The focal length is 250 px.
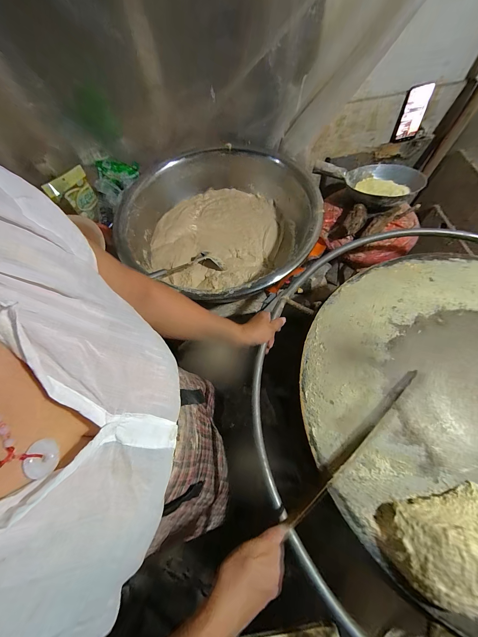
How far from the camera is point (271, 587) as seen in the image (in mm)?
318

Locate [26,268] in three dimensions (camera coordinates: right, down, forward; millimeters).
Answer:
(-156, -37, 184)

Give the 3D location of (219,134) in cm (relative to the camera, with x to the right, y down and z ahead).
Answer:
(-6.5, -61.4, 83.9)

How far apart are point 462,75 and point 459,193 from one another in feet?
1.163

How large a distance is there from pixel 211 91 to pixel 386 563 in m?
1.115

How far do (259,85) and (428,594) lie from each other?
114.5 cm

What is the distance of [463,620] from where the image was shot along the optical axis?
1.074 feet

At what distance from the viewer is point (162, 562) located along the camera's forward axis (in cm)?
102.7

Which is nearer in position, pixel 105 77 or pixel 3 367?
pixel 3 367

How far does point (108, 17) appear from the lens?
2.033 feet

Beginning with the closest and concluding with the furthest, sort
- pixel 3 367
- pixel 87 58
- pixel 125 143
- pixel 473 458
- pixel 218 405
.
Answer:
1. pixel 3 367
2. pixel 473 458
3. pixel 87 58
4. pixel 125 143
5. pixel 218 405

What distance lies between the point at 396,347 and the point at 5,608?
56.4 centimetres

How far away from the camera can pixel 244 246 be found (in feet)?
2.741

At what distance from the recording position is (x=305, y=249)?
2.100 feet

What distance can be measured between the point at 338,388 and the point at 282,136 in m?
0.801

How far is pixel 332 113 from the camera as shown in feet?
2.666

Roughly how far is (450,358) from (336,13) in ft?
2.984

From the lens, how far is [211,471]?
529mm

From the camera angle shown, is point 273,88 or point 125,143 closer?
point 273,88

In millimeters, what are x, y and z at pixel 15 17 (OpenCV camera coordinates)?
(-547, -739, 616)

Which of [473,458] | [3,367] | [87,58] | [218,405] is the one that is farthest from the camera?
[218,405]

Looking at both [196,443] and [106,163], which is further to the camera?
[106,163]

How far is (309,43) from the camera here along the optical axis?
0.624m
